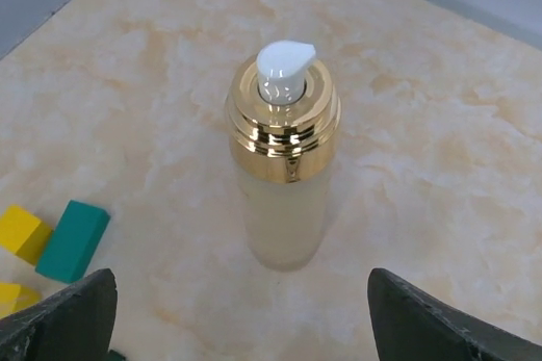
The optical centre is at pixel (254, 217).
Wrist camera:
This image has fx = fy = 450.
Q1. Find the white bottle in the camera frame (x right, y down, z forward) and report its coordinates in mm.
A1. (9, -38, 145)

